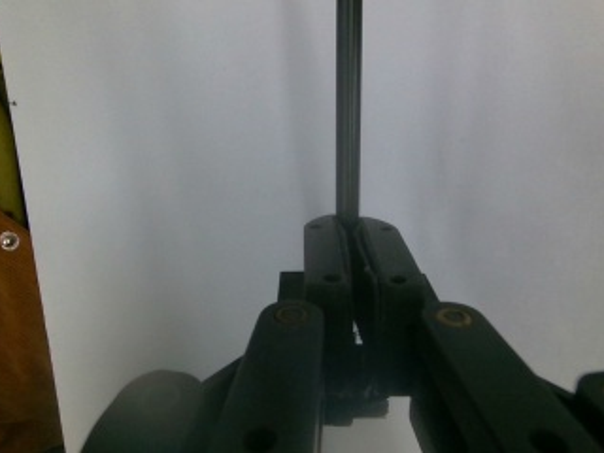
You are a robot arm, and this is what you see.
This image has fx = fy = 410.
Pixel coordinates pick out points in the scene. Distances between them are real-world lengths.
How far is point <431, 238> located from point <421, 129>?

Approximately 43 millimeters

farther from camera: point <65, 72> or point <17, 384>?

Point <17, 384>

How far away from the viewer does point <421, 129> sit?

Approximately 158 millimeters

Which would the camera see as farther away: point <410, 374> or point <431, 238>?

Point <431, 238>

Check whether the distance from the camera to point <108, 148> exceeds 96 millimeters. (Y/N)

Y

